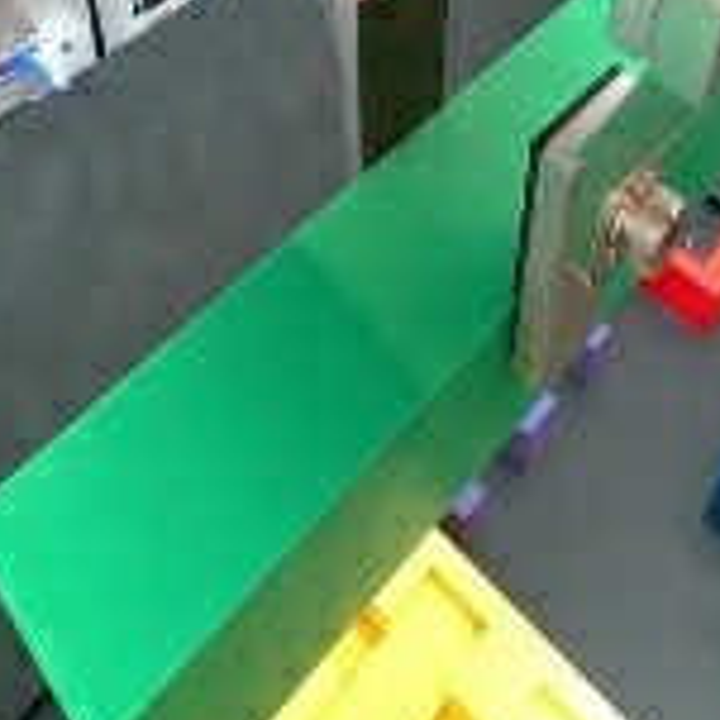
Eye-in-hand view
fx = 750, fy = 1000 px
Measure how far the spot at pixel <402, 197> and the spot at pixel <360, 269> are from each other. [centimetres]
1.8cm
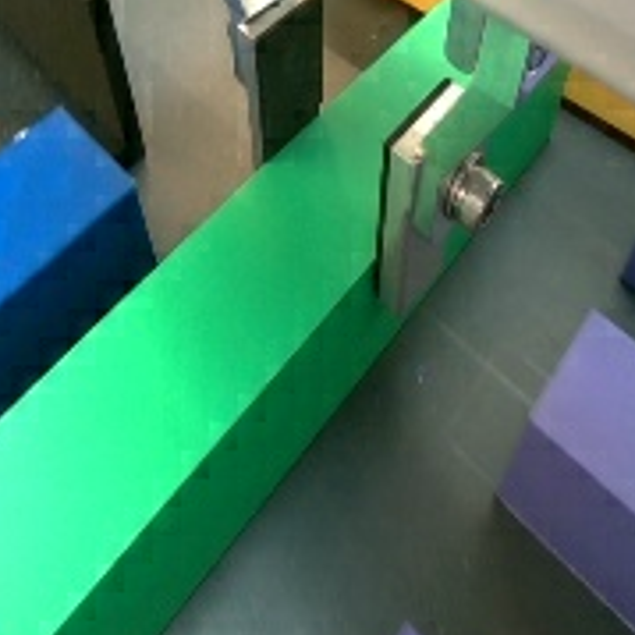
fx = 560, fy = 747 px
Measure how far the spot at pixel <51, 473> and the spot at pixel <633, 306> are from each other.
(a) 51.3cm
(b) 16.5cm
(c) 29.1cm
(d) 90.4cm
(b)
